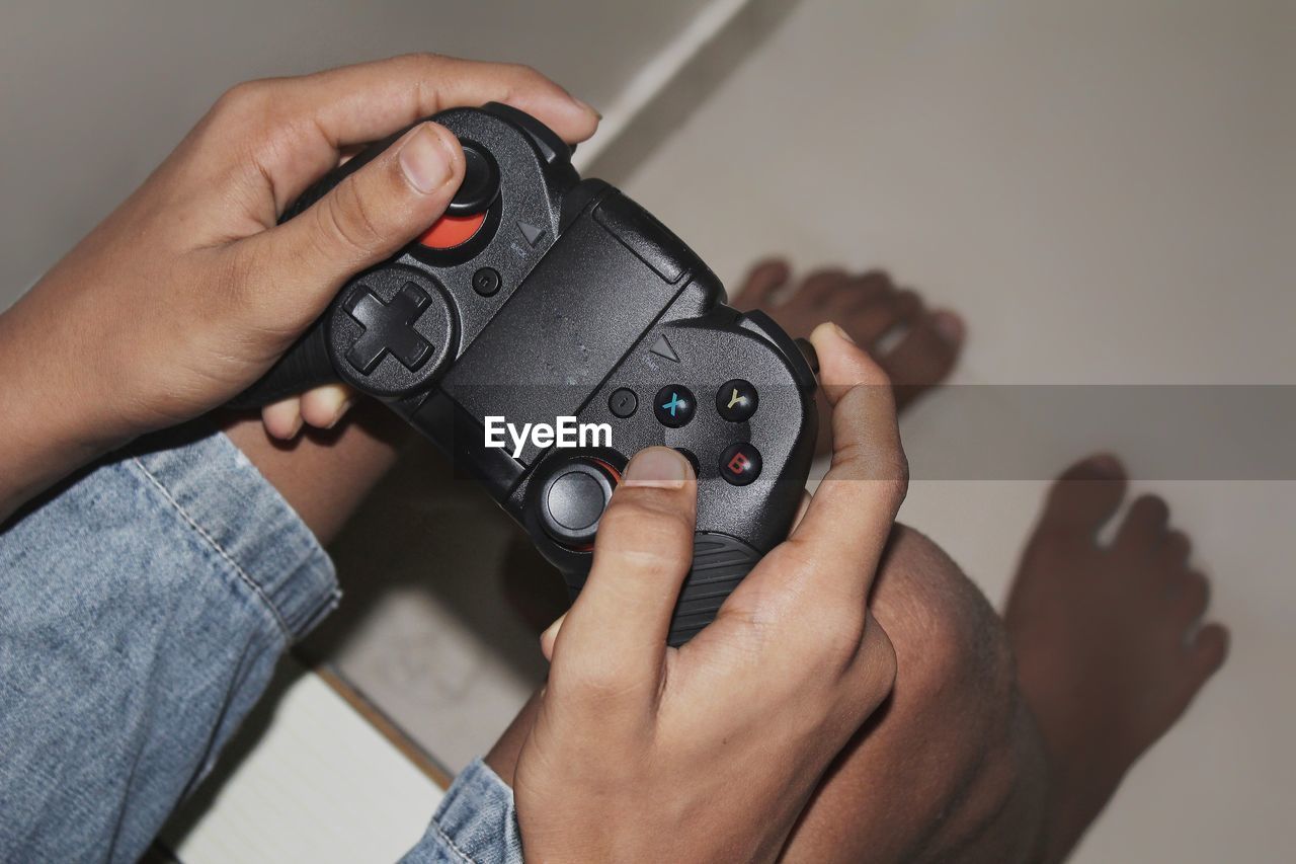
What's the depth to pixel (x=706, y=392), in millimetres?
Maybe 399 mm.
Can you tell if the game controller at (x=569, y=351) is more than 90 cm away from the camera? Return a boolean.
False
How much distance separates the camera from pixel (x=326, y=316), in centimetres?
Estimated at 40.5 cm.
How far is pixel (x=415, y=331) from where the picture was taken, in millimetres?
Depth: 402 mm.
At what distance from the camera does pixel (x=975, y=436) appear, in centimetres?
Roughly 60.1 cm.
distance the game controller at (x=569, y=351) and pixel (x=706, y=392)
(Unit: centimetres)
Somewhere around 3.6 cm.
